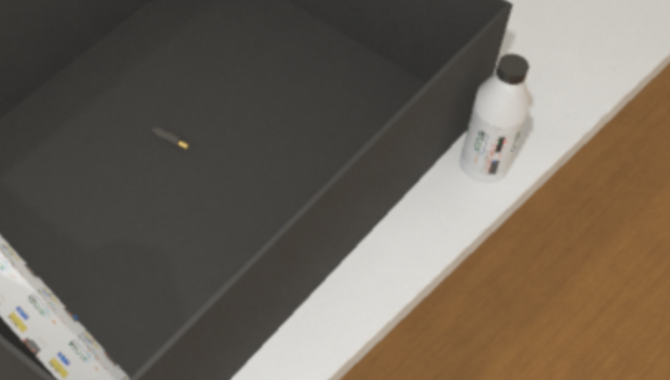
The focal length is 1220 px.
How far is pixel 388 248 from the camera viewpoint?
4.100ft

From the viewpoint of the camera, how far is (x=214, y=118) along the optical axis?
1.330 meters

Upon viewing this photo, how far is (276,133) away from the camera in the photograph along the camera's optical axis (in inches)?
52.17

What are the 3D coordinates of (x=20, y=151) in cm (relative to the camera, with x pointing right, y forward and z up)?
(-33.5, 128.0, 4.2)

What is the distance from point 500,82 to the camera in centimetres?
121.2

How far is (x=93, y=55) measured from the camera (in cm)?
137.1

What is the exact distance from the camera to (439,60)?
1350 millimetres

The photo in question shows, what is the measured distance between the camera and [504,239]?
243.5 centimetres

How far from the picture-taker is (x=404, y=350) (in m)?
2.264

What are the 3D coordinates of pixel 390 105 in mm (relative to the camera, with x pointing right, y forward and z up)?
(61, 1363, 94)

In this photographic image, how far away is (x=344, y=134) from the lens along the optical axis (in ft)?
4.370

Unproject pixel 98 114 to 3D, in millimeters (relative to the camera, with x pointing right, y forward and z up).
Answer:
(-258, 1319, 82)
